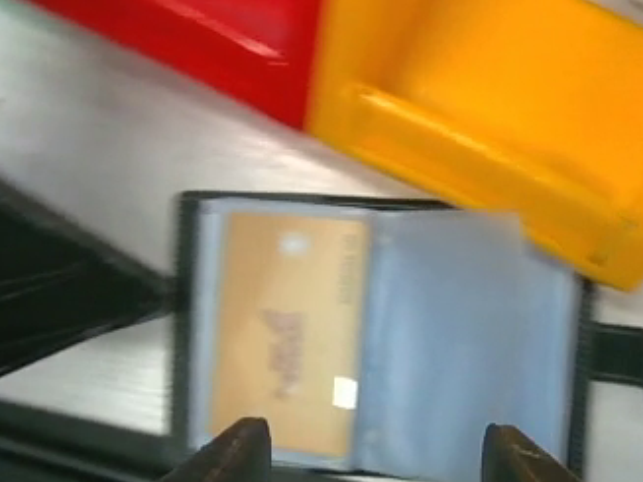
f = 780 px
Which side of the fingers is the gold card located at (295, 268) on, and how far over (inches)? Use signs: + is right.
-1.2
Compute the distance along the gripper's forward axis from the finger tips to the gold card located at (295, 268). (Unit: inches)
4.8
